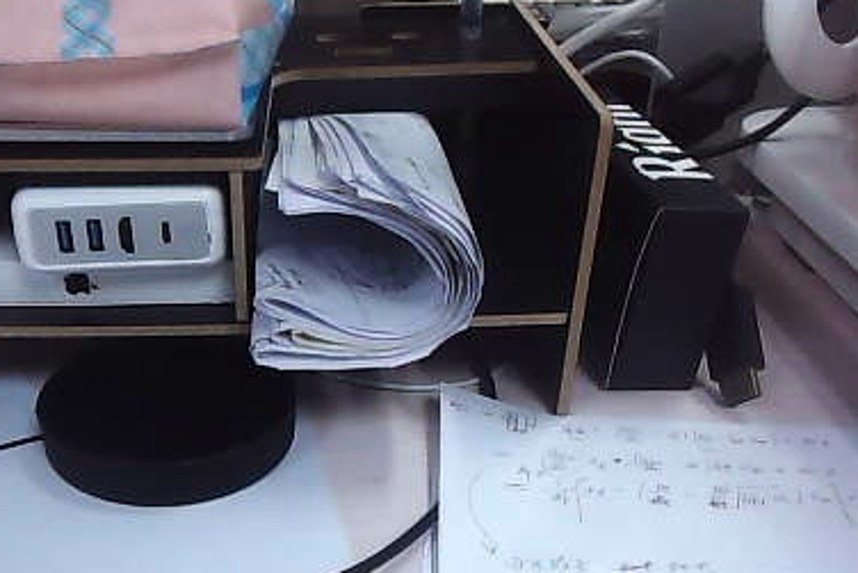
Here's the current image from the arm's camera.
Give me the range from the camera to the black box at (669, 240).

approximately 39.3 cm

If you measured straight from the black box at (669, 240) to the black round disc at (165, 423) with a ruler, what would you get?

approximately 20.2 cm

